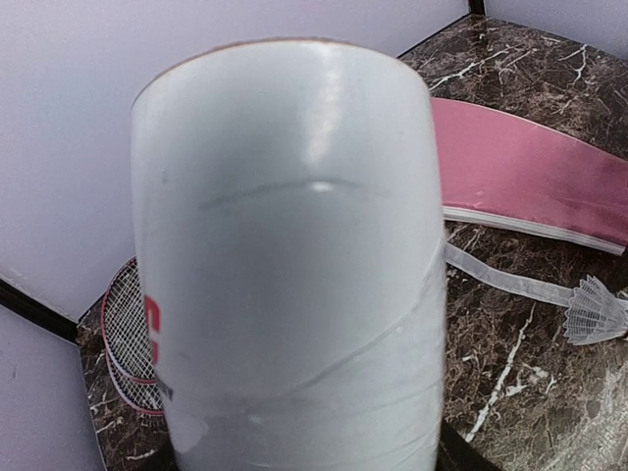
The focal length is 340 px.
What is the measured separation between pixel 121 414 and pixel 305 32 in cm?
67.1

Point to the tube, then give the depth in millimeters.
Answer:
(294, 255), 49 millimeters

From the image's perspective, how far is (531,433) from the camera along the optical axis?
20.9 centimetres

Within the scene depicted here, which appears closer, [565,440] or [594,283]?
[565,440]

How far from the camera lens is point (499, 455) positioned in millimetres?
210

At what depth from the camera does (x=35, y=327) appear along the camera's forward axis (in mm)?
474

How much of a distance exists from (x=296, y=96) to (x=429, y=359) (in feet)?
0.173

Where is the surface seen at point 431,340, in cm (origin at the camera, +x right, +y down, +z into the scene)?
(2.4, 2.0, 6.0)

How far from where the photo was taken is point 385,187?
0.170 feet

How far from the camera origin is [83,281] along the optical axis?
1.748 feet

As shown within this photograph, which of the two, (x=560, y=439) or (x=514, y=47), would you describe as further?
(x=514, y=47)

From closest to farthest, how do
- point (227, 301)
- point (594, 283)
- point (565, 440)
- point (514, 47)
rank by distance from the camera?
point (227, 301) → point (565, 440) → point (594, 283) → point (514, 47)

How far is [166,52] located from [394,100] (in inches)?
19.57

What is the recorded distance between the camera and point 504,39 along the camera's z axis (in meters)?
0.523

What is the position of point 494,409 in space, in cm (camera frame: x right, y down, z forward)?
(16.5, 15.1, 23.6)

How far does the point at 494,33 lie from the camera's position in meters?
0.549

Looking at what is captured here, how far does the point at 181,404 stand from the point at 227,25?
539 millimetres

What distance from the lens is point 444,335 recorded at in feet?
0.954
